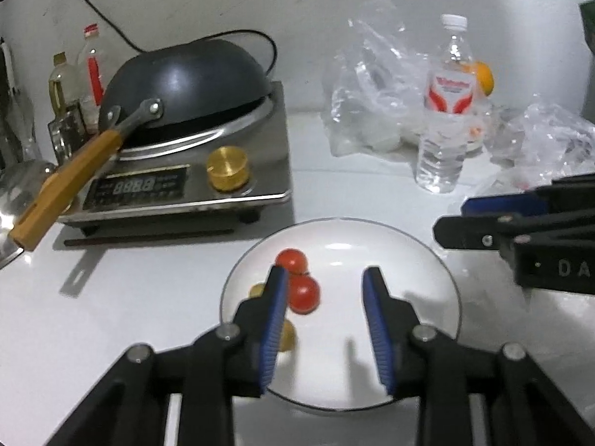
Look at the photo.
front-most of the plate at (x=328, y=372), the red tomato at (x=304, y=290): the plate
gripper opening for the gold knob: 3.7 cm
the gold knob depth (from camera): 25.3 cm
